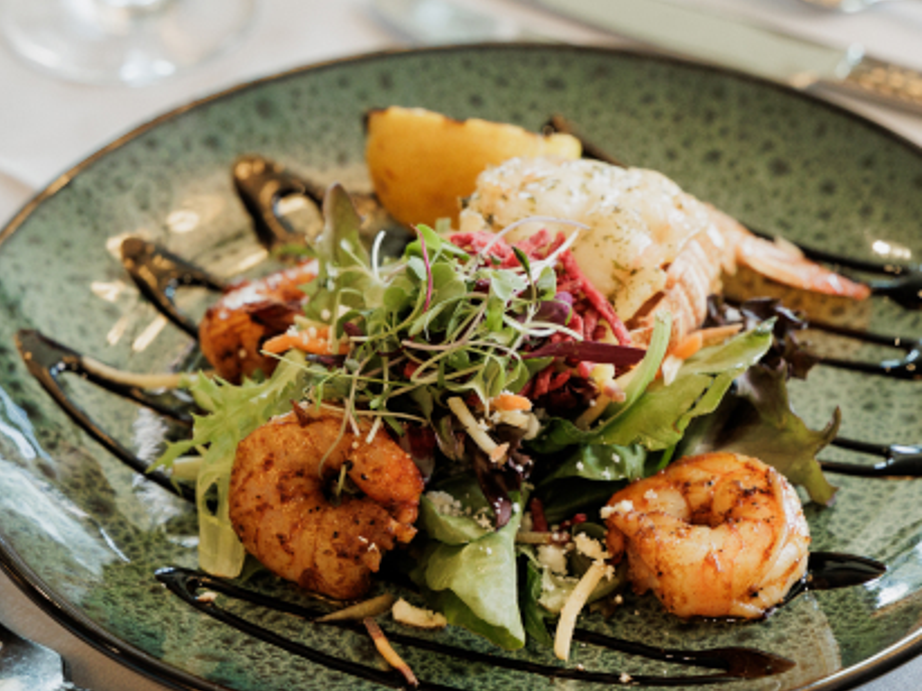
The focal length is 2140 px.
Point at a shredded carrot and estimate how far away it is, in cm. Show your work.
Location: (306, 344)
Edges: (265, 342), (348, 344)
Size in the image = √((348 − 265)² + (344 − 342)²) = 83 px
Real size ≈ 2.2 cm
Distance = focal length × real size ÷ size in the image = 2140 × 2.2 ÷ 83 = 56.7 cm
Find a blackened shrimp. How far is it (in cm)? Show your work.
Location: (712, 537)
Edges: (606, 523), (806, 546)
Size in the image = √((806 − 606)² + (546 − 523)²) = 201 px
Real size ≈ 4.8 cm
Distance = focal length × real size ÷ size in the image = 2140 × 4.8 ÷ 201 = 51.1 cm
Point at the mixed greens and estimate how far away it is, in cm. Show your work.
Location: (496, 409)
Edges: (194, 395), (833, 429)
Size in the image = √((833 − 194)² + (429 − 395)²) = 640 px
Real size ≈ 16.3 cm
Distance = focal length × real size ÷ size in the image = 2140 × 16.3 ÷ 640 = 54.5 cm
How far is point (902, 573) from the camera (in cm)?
51.2
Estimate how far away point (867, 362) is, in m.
0.593
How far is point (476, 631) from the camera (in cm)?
50.6
